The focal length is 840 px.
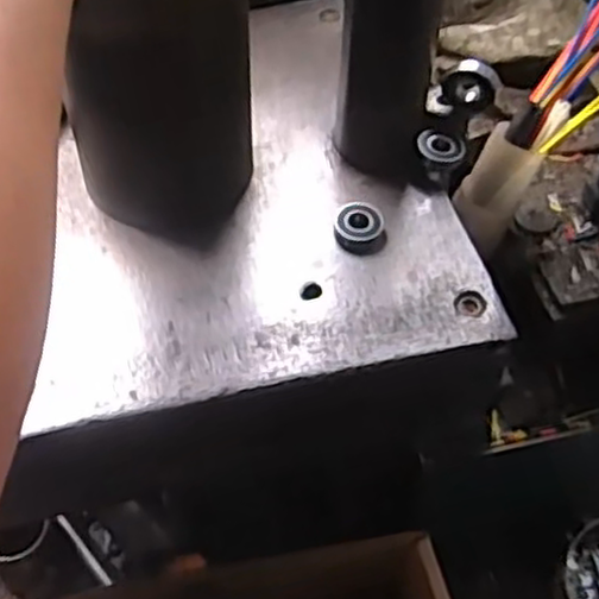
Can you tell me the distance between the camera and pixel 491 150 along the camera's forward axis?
672 millimetres

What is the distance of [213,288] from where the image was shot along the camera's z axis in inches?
22.97

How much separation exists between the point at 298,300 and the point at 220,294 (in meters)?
0.05

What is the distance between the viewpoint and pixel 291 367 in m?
0.55

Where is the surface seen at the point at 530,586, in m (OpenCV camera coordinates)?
(0.217, 0.274, 0.886)

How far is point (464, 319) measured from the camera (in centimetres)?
57.8

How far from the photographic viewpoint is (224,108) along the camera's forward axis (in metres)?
0.56

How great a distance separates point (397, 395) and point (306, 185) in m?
0.31

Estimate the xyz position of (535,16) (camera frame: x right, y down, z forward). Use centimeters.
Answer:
(22.1, -27.3, 82.3)

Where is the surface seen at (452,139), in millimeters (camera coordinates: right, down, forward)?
(111, -121, 642)

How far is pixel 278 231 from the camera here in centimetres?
61.4

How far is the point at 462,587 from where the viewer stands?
2.897 ft

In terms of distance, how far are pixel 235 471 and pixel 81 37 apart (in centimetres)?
54.6

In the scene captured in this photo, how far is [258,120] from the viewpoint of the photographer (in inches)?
26.53

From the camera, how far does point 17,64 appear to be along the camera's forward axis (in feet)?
0.99

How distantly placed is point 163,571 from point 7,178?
67.9cm

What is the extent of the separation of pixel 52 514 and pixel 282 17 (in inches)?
22.05

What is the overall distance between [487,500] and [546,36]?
45.3 centimetres
